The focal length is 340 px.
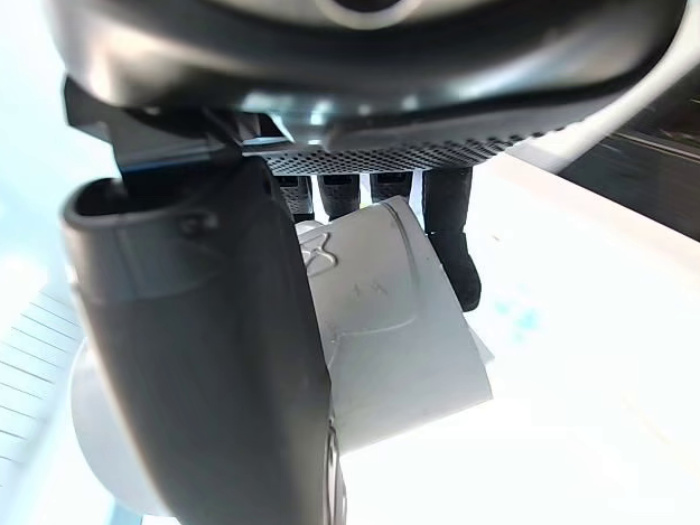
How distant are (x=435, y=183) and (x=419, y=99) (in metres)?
0.073

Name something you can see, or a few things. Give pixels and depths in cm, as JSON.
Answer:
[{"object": "cup", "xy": [401, 317], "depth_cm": 9.1}]

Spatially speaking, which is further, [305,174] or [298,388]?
[305,174]

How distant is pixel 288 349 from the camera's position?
63mm

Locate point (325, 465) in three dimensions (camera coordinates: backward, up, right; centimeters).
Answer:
(-7.5, -4.5, -0.5)

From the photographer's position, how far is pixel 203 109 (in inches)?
2.06

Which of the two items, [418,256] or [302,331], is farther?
[418,256]

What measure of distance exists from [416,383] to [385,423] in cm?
1.3

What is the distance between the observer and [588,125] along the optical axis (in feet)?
1.567

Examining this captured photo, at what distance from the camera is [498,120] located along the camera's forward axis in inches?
2.16

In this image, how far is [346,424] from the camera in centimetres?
8.7

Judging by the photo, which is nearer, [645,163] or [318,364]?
[318,364]

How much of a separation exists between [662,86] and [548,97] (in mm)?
598

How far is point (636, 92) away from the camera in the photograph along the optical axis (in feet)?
1.526

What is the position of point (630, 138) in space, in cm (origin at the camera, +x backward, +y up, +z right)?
(-42.7, 16.0, 36.1)

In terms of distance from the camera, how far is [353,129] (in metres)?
0.056

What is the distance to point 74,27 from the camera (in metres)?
0.044

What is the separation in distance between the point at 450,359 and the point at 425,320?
0.013 metres
